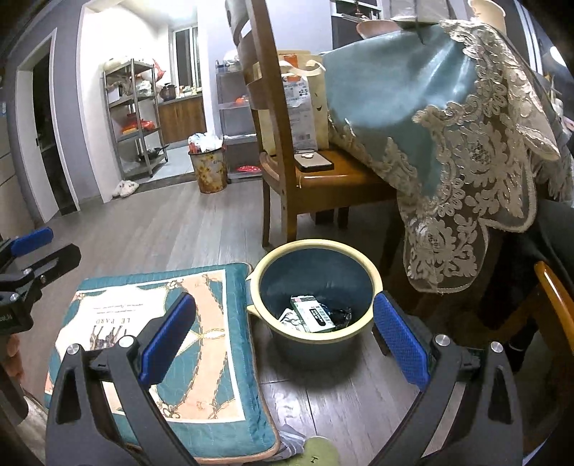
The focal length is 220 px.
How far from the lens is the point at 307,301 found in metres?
0.57

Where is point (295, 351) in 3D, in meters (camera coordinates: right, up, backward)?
(0.021, -0.239, -0.405)

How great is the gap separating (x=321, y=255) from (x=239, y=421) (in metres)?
0.40

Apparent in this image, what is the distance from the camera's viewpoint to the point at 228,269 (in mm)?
491

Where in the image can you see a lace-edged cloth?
(448, 118)

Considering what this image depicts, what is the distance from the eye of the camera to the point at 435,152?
0.24m

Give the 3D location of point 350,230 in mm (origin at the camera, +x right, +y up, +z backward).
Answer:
(306, 18, -999)

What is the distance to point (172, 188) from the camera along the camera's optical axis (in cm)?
157.7

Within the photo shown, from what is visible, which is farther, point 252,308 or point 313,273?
point 313,273

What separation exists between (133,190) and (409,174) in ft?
6.59

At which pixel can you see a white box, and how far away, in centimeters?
(314, 315), 52.1 centimeters

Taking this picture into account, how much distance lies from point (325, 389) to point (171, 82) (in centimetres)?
418.0

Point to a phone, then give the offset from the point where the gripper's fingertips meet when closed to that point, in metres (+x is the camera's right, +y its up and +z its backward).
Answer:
(314,162), offset (0.069, 0.206, -0.367)

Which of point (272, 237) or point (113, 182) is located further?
point (113, 182)

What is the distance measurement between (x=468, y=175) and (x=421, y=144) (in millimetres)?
93

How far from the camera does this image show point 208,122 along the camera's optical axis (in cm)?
138.8

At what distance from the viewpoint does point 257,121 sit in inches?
25.51

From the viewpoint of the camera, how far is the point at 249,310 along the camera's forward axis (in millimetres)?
374

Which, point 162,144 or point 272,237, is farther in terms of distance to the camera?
point 162,144

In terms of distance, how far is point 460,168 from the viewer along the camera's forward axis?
0.670 feet
